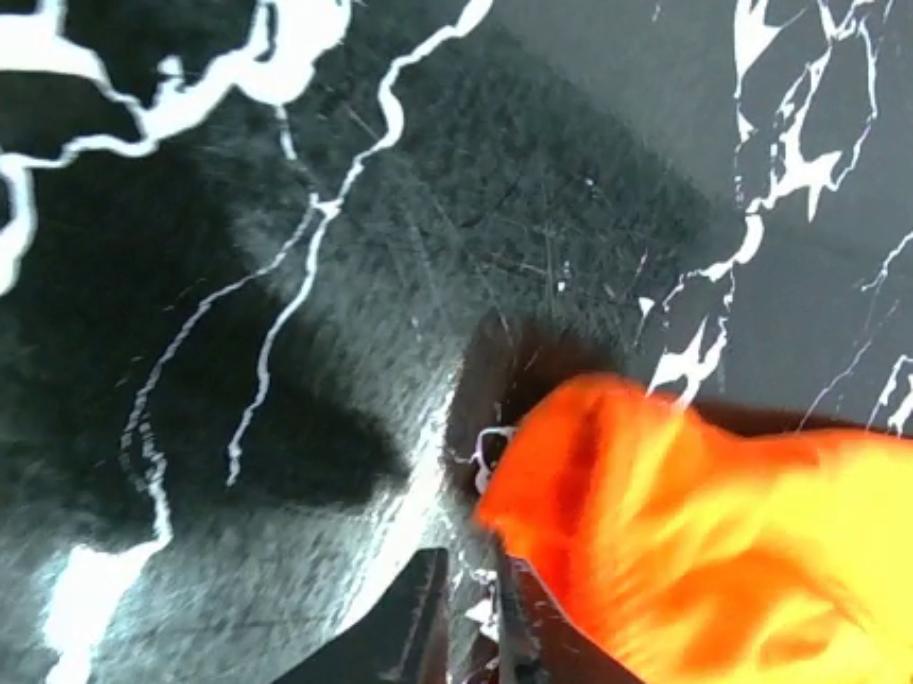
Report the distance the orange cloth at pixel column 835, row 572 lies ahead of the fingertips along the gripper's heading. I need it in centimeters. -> 4.2 centimeters
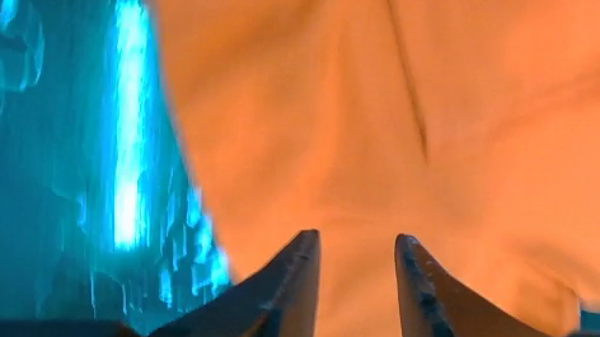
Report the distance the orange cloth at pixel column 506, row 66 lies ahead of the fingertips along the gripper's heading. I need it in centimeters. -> 10.0 centimeters
